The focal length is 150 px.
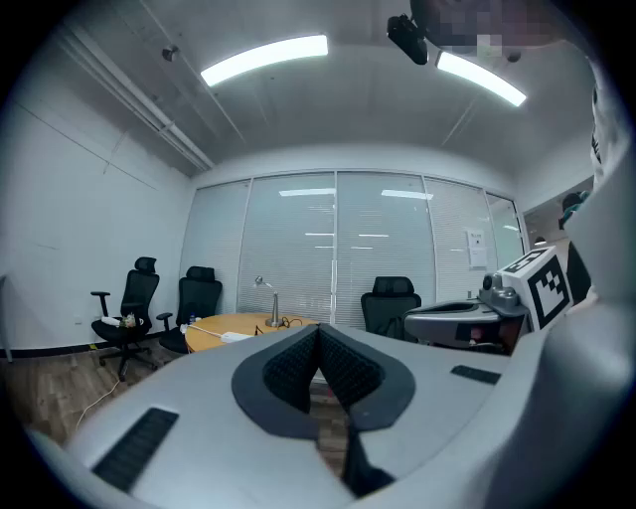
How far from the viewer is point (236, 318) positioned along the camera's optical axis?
43.64 inches

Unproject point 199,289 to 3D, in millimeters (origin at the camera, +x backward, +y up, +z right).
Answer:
(-1434, -440, -1359)

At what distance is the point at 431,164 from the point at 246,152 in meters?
2.646

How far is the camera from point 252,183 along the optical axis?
1.788 meters

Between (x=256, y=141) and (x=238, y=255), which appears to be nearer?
(x=238, y=255)

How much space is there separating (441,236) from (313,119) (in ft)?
7.894

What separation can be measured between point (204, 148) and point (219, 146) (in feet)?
0.910

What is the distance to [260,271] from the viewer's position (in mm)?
1564

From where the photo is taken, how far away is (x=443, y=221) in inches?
55.04

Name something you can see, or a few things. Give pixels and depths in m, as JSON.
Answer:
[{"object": "lamp", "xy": [274, 310], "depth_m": 1.093}]

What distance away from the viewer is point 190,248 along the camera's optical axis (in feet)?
5.770

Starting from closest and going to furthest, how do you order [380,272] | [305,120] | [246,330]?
[246,330] → [380,272] → [305,120]

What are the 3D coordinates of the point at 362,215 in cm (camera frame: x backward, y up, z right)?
(-152.7, 38.8, 47.6)

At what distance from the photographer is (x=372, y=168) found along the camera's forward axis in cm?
159.7

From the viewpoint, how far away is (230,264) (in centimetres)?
163.1

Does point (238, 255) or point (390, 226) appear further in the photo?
point (238, 255)

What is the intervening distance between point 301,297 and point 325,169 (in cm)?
149.1

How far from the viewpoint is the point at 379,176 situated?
62.38 inches
